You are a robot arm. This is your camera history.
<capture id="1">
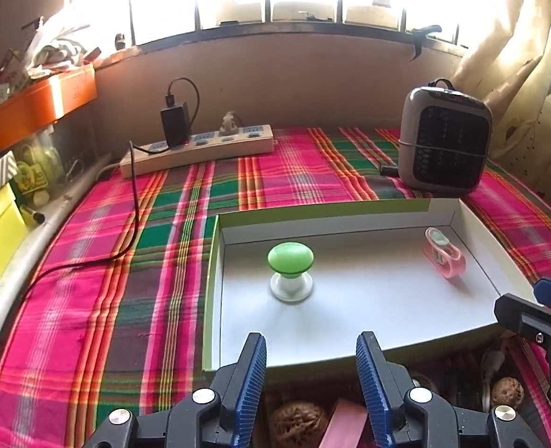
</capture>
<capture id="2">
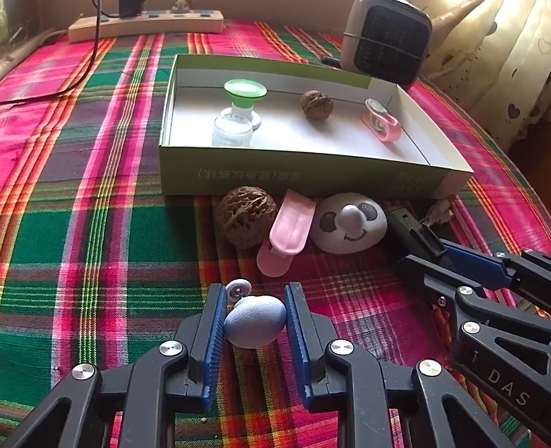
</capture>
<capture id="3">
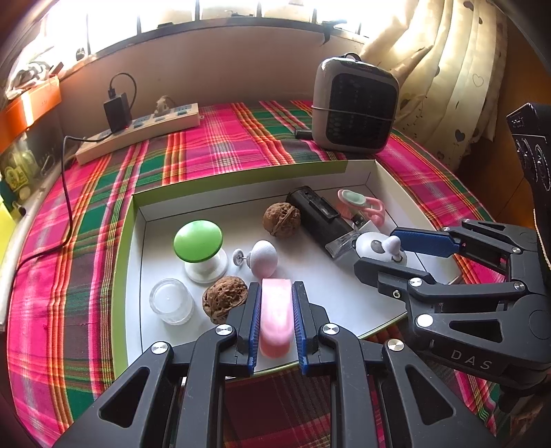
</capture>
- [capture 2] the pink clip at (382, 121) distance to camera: 25 centimetres.
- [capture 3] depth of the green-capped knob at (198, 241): 13 centimetres.
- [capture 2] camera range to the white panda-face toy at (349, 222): 16 centimetres.
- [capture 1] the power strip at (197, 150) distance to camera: 43 centimetres.
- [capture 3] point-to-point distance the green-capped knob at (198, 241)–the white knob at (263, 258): 4 centimetres.
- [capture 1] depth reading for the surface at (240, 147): 43 centimetres.
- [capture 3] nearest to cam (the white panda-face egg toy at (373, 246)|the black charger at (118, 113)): The white panda-face egg toy.
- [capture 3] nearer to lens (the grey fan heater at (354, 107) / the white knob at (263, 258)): The white knob.
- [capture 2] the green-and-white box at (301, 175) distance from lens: 17 centimetres.
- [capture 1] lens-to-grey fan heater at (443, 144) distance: 29 centimetres.
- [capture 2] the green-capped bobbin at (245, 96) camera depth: 19 centimetres.
